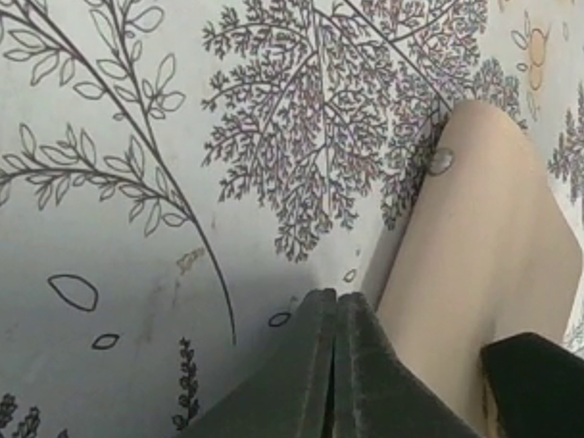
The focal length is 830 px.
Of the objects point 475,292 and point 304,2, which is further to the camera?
point 475,292

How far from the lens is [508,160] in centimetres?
18.2

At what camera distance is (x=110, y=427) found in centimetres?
11.8

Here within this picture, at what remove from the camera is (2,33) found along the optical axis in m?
0.099

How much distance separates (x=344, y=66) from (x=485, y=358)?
72 millimetres

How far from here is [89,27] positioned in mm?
108

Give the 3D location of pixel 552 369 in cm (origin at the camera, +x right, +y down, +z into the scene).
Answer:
(5.4, 3.1, 16.9)

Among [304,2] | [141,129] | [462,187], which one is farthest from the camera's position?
[462,187]

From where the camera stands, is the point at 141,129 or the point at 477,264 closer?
the point at 141,129

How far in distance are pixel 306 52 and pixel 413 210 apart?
0.158 feet

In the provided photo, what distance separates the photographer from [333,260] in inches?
6.13

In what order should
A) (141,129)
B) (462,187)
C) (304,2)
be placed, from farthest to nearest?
(462,187) → (304,2) → (141,129)

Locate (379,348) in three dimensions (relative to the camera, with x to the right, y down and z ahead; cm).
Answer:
(1.2, 1.8, 11.2)

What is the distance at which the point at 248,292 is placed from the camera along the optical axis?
0.452 feet

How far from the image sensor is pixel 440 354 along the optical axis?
0.169 meters

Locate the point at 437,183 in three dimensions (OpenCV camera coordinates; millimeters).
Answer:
(31, -8, 173)

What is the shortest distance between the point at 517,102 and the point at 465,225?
2.15 inches

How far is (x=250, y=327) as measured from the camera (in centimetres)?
13.9

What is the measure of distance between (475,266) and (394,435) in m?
0.099

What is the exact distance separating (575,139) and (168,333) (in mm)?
166

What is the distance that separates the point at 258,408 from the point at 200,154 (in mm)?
47

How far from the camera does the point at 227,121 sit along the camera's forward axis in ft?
0.426

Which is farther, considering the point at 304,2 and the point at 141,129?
the point at 304,2
